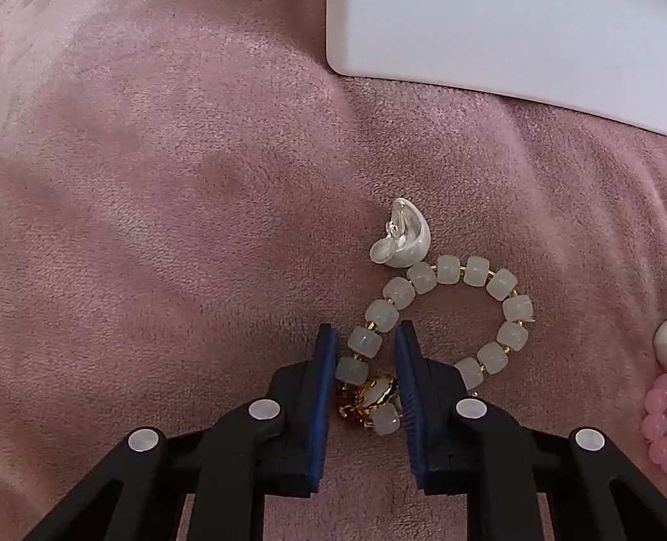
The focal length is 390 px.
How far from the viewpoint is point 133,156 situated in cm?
12.2

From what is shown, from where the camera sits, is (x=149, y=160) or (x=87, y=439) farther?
(x=149, y=160)

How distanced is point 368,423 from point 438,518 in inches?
1.63

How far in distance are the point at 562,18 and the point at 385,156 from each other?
95 millimetres

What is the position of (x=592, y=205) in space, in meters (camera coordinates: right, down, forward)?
(0.116, -0.027, 0.147)

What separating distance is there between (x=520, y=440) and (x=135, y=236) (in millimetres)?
119

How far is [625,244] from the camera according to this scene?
140 millimetres

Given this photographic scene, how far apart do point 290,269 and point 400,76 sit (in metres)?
0.102

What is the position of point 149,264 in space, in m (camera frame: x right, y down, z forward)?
(-0.057, -0.001, 0.112)

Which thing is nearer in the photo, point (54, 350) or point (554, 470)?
point (554, 470)

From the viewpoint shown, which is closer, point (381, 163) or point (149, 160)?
point (149, 160)

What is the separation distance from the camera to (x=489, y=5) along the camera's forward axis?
11.4 cm

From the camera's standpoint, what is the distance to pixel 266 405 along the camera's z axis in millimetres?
85

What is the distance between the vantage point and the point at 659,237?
0.461 feet

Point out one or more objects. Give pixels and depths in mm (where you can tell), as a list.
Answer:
- white bead bracelet [483,303]
- white shell earring [407,239]: 132 mm
- white storage box [547,2]: 106 mm

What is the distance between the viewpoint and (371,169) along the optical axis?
0.475 ft

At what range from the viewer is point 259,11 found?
160 millimetres

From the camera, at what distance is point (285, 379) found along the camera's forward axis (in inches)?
3.92
